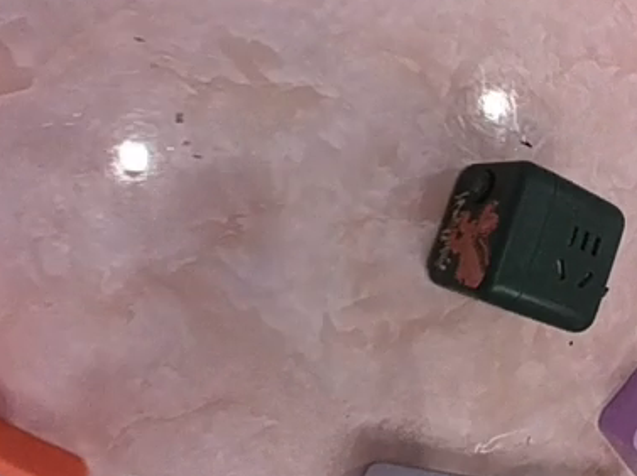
<question>i need the depth for the spot at (81,282)
Don't use digits.</question>
<answer>Twenty-three centimetres</answer>
<question>More than 40 centimetres between the camera and the spot at (347,259)? Write 1 for yes and 0 for no.</question>
<answer>0</answer>
<question>Estimate depth: the spot at (490,95). Don't use digits.</question>
<answer>Twenty-seven centimetres</answer>
<question>How far into the scene is the spot at (59,189), counting from the camera? Don't use digits.</question>
<answer>Twenty-three centimetres</answer>
<question>Guess how far the spot at (326,438) is from the lens. Don't use digits.</question>
<answer>Twenty-six centimetres</answer>
